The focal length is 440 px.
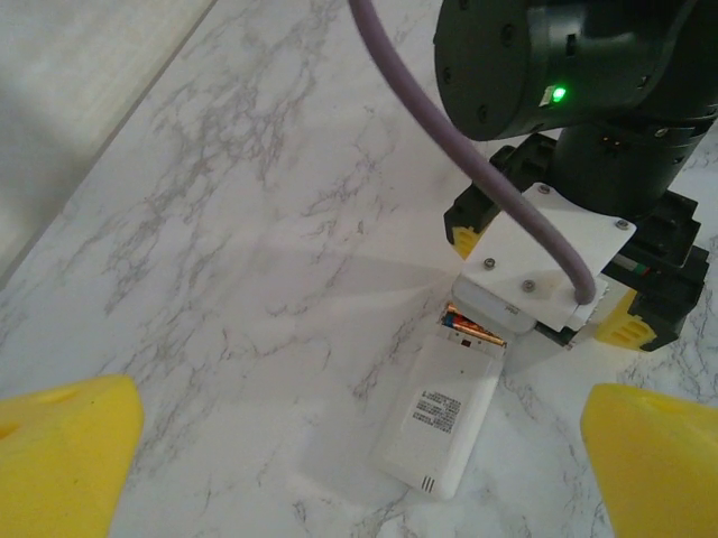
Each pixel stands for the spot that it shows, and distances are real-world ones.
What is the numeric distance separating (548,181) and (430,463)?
0.582ft

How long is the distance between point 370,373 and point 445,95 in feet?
0.691

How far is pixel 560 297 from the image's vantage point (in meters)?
0.188

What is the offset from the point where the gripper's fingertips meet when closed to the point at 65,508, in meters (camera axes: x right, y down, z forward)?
(-0.050, 0.011, -0.022)

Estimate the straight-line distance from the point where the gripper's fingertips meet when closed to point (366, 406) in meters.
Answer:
0.226

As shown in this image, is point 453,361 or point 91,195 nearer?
point 453,361

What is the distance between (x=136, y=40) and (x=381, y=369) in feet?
1.914

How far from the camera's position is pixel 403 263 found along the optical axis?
0.360m

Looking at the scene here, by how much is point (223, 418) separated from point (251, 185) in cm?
23.6

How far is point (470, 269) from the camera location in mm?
203

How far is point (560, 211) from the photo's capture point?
0.709 ft

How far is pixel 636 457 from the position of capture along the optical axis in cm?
7.8

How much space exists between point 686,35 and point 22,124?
612mm

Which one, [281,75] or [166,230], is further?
[281,75]

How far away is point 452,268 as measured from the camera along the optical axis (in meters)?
0.345

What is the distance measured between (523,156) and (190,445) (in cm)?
31.0

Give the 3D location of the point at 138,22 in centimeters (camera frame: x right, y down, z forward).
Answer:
(-30.4, -33.9, 60.3)

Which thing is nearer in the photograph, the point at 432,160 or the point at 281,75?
the point at 432,160

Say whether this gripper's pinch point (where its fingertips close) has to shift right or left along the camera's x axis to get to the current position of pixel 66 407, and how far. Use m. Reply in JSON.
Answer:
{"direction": "left", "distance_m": 0.052}

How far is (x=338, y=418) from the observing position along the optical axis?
1.021 ft

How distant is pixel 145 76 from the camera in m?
0.627

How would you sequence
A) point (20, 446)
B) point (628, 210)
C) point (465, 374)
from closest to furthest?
point (20, 446) → point (628, 210) → point (465, 374)

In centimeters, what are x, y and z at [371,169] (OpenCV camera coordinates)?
(1.4, -9.3, 42.1)

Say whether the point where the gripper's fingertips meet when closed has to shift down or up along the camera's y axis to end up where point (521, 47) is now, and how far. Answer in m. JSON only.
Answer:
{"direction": "up", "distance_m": 0.094}

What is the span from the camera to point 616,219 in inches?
8.23

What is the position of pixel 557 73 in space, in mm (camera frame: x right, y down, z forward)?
(60, -59, 132)

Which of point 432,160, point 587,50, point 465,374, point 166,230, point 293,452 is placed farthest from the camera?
point 166,230
